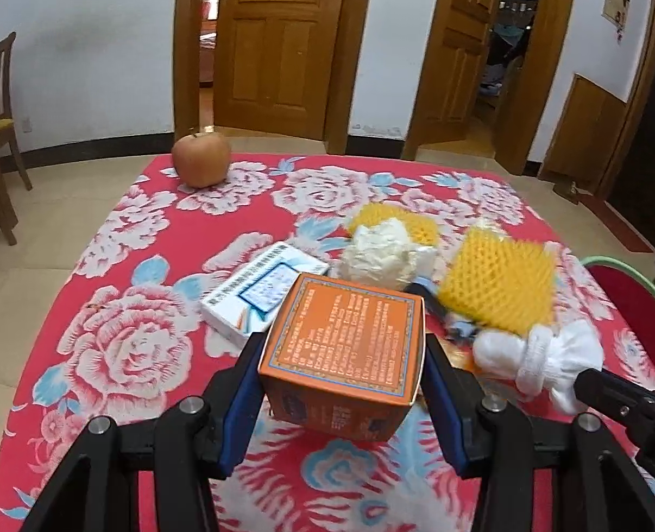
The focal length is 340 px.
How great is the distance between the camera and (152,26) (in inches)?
46.74

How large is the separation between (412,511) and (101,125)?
6.942 ft

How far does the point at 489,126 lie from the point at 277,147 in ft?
7.68

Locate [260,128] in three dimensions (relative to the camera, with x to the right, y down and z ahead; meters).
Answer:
(-0.441, -0.882, 2.010)

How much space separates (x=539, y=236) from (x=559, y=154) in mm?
2310

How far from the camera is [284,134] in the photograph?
2.00m

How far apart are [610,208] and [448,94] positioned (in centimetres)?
167.9

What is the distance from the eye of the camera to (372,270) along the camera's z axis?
197 millimetres

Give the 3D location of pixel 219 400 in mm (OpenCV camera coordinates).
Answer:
(-29, 35, 80)

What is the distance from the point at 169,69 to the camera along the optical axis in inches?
53.90

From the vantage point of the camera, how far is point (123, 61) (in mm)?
1269

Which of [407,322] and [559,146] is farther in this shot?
[559,146]

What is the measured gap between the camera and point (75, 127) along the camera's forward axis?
1.44 metres

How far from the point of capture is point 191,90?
60.67 inches

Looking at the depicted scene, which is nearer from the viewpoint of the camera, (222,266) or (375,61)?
(222,266)

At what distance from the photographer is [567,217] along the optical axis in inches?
66.71

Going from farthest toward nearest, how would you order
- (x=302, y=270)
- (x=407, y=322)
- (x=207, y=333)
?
(x=302, y=270) > (x=207, y=333) > (x=407, y=322)

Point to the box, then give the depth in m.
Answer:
(344,346), 0.101 m
